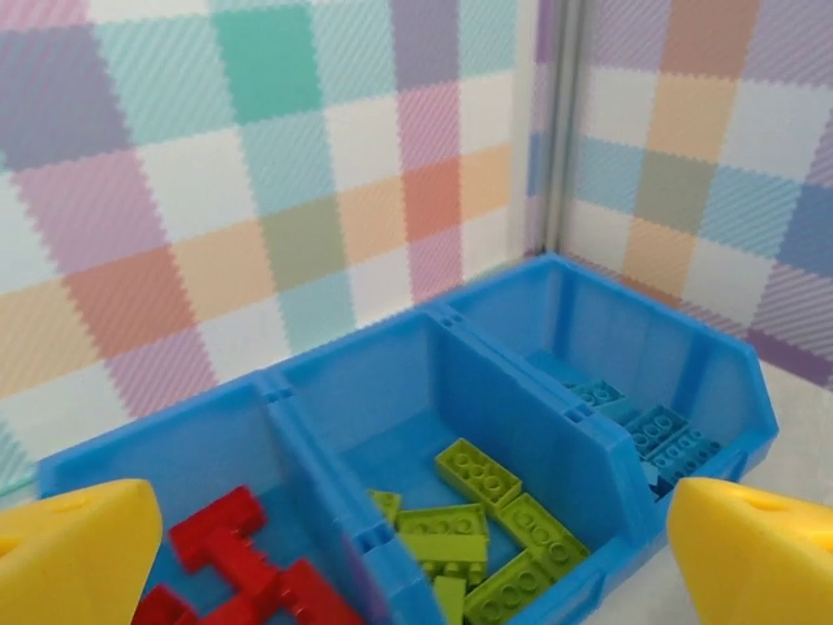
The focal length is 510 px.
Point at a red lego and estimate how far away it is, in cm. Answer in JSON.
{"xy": [238, 513], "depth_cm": 38.1}
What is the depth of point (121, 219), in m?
0.431
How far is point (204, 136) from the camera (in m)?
0.444
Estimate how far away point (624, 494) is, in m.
0.306
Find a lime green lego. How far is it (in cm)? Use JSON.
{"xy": [464, 465], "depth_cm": 42.0}
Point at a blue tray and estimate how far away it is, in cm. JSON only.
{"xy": [482, 365], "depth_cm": 39.1}
